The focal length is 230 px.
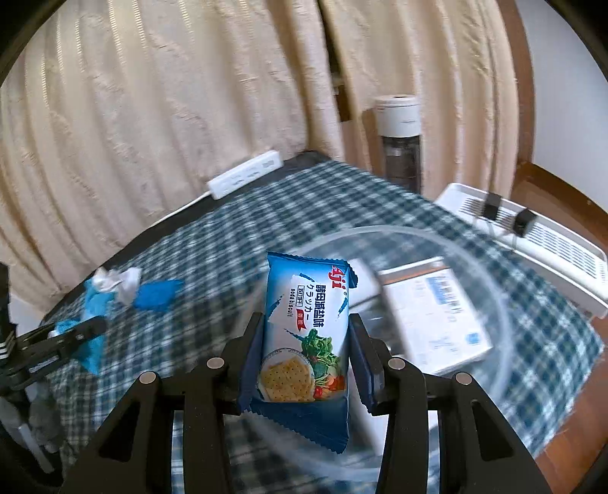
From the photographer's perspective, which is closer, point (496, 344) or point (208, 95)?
point (496, 344)

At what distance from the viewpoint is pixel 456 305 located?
0.494 feet

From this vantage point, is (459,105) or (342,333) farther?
(459,105)

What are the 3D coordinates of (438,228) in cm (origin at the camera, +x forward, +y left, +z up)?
(24.8, -16.1, 3.4)

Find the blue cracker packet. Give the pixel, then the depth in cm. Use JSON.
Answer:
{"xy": [306, 334], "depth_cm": 10.8}

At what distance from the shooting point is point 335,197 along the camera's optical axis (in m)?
0.362

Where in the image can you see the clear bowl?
(469,282)

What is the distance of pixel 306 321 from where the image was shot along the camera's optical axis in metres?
0.111

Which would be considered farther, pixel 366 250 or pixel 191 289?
pixel 191 289

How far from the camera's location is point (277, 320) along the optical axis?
114mm

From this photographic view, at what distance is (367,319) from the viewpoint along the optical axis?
197mm

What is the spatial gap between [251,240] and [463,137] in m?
0.807

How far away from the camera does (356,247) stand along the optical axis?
241mm

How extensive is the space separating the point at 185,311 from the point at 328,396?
24.0 centimetres

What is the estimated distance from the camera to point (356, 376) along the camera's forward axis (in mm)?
86

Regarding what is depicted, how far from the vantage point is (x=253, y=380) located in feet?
0.266

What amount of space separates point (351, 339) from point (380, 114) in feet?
1.799

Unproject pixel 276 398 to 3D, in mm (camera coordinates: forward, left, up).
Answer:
(91, 13, -63)

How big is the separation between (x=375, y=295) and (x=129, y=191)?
0.567 metres

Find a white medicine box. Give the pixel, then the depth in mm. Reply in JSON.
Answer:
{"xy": [433, 315], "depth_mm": 152}
